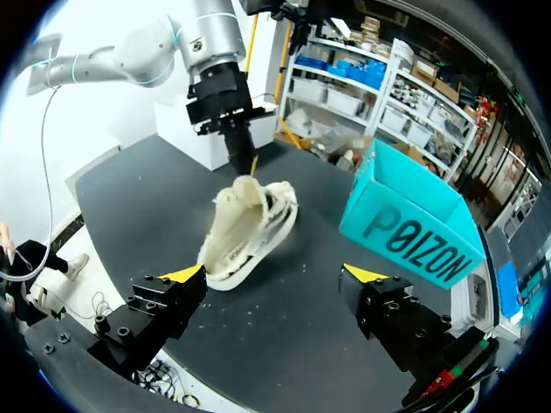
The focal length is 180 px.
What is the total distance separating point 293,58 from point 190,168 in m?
2.198

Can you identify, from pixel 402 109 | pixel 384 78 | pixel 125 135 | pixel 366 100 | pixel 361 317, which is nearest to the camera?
pixel 361 317

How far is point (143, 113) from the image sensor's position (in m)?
1.035

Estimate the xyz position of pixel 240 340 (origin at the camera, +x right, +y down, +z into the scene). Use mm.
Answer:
(-52, 200, 218)

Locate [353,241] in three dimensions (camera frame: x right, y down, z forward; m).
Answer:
(0.177, 0.080, 0.389)

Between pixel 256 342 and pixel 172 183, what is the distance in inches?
16.05

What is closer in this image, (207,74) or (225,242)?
(207,74)

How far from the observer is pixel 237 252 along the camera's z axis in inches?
11.84

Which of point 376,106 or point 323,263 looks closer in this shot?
point 323,263

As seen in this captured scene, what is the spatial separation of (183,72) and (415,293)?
1.909 m

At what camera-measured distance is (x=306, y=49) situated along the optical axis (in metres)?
1.878

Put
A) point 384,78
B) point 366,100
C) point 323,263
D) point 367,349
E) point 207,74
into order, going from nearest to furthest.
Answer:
point 207,74 → point 367,349 → point 323,263 → point 384,78 → point 366,100

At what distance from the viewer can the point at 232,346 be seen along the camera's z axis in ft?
0.687

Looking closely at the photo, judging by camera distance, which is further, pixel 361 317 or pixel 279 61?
pixel 279 61

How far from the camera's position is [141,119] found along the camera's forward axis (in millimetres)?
1046

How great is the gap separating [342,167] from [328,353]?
6.005 feet

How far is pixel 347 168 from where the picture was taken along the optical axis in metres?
1.805

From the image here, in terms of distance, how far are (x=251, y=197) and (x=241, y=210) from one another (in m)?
0.029

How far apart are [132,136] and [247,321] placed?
60.95 inches

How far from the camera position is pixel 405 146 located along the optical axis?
1.425 meters

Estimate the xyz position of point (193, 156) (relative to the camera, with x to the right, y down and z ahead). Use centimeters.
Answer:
(-24.7, -14.9, 50.4)

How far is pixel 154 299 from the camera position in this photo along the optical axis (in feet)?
0.200

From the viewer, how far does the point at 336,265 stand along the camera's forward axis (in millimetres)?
341
